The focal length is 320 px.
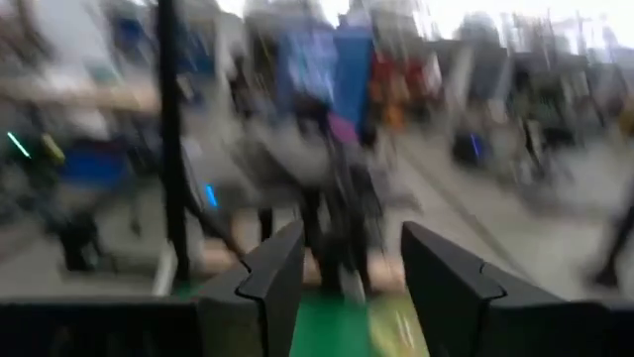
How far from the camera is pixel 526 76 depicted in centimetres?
446.1

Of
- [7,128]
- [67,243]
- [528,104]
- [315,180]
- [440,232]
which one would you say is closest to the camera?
[67,243]

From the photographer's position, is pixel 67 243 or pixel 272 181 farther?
pixel 272 181

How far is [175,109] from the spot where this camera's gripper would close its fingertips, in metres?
0.601

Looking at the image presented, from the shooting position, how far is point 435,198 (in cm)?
359.3

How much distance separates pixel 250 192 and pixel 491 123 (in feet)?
15.627

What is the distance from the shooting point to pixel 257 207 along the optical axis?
3.511 ft

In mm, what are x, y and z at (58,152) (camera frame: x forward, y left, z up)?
(2154, 1773, 198)

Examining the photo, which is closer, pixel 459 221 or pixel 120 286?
pixel 120 286

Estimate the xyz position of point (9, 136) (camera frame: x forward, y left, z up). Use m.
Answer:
(2.062, 2.016, 0.292)

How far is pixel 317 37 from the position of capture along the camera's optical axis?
124.6 cm

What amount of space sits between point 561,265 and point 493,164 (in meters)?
2.408

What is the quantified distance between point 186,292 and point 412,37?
17.519 ft

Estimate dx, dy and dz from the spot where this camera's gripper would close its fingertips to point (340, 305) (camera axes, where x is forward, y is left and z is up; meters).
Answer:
(0.648, -0.036, -0.275)

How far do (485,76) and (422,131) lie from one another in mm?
1314

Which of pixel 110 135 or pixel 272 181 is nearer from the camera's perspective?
pixel 272 181

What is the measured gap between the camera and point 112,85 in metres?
2.349

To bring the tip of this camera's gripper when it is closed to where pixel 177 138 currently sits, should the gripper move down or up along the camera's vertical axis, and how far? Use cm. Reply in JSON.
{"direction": "up", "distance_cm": 10.4}

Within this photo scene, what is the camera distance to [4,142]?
2066 mm

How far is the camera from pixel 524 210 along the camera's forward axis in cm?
357.0

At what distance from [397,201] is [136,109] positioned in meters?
2.533

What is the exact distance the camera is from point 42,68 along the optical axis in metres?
2.420

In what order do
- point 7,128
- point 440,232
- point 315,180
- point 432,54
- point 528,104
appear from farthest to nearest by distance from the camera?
point 432,54 → point 528,104 → point 440,232 → point 7,128 → point 315,180

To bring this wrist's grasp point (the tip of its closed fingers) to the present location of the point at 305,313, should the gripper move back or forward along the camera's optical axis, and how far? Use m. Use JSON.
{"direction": "back", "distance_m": 0.075}

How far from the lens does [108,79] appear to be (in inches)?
98.37

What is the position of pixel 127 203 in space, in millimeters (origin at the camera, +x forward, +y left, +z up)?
(2424, 1468, -170)

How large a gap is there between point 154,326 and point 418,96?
587.5 cm
